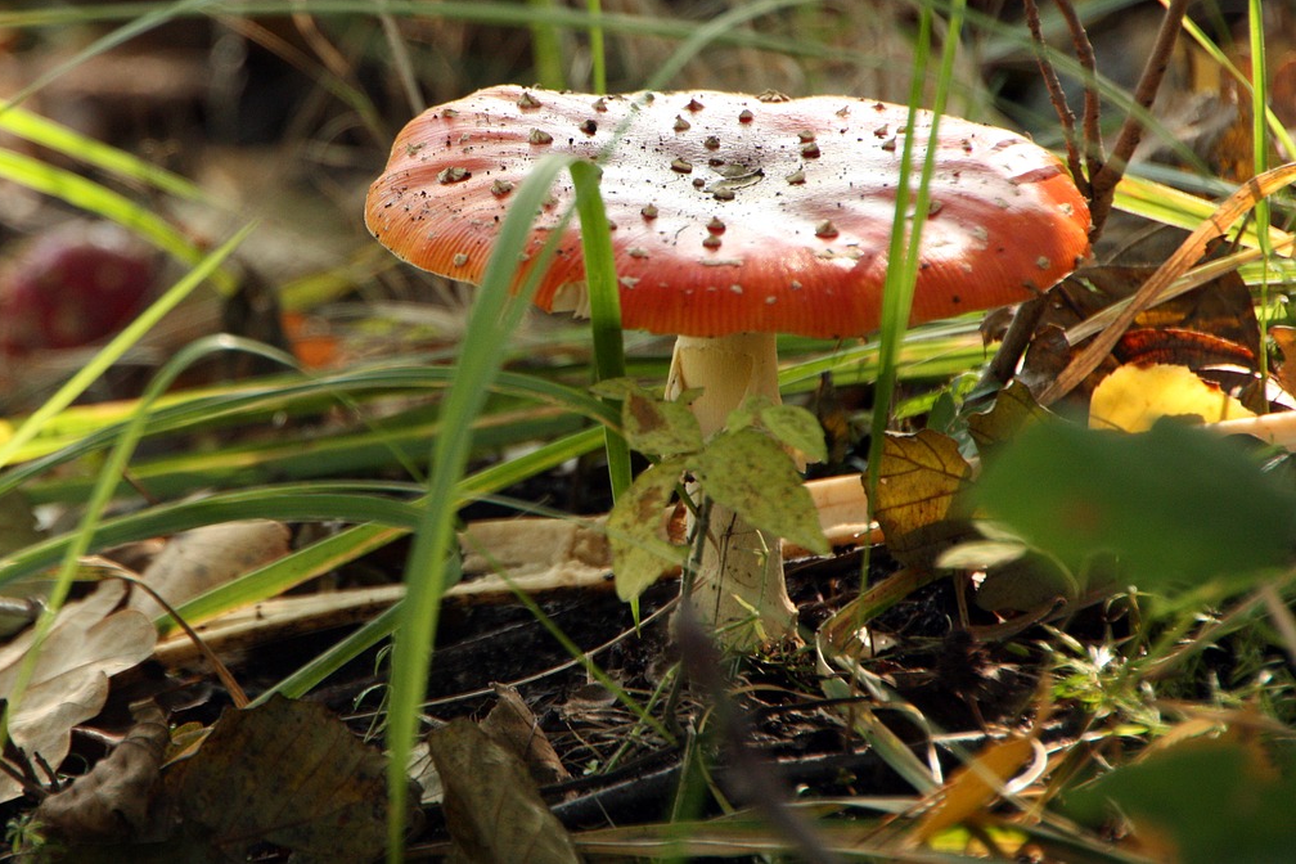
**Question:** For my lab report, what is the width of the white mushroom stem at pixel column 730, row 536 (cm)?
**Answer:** Close to 1.8 cm.

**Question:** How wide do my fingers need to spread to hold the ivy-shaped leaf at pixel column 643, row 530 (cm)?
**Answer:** Around 1.3 cm across.

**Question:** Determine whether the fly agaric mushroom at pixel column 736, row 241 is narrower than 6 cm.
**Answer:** No

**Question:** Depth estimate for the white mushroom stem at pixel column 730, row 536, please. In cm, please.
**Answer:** The white mushroom stem at pixel column 730, row 536 sits about 39.9 cm away.

